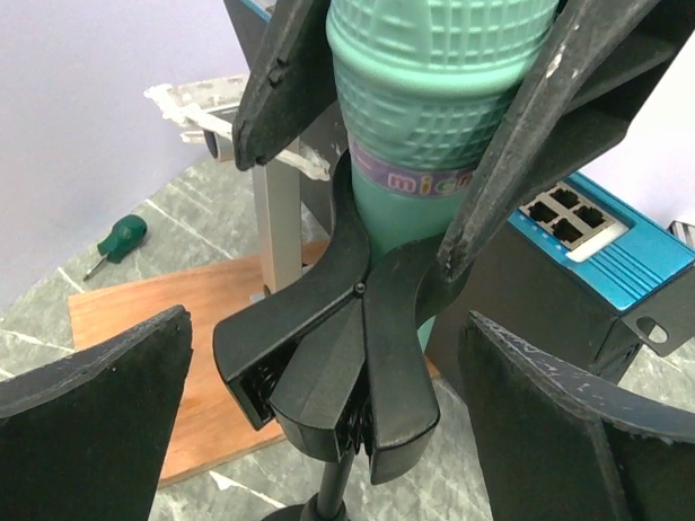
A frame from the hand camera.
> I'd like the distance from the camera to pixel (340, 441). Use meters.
It's 0.106 meters away.
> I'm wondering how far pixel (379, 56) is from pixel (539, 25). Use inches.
approx 1.1 inches
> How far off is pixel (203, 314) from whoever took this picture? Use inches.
Maybe 19.5 inches.
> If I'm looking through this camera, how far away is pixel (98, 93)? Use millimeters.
Depth: 517 millimeters.
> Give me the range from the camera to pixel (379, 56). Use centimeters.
It's about 8.6 centimeters away.
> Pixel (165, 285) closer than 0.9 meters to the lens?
yes
